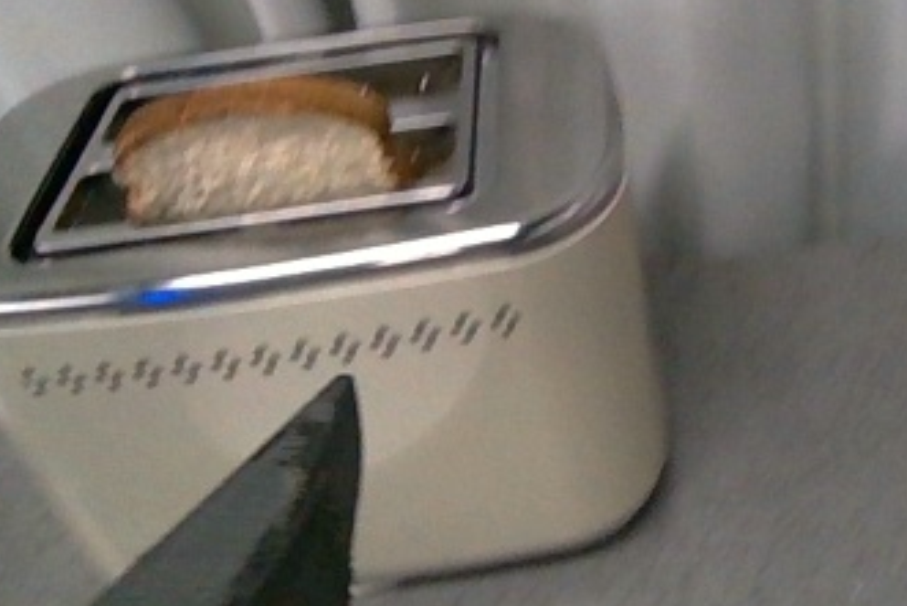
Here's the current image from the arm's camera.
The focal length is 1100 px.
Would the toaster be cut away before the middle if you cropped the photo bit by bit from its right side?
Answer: no
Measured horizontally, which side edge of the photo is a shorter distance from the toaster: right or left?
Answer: left
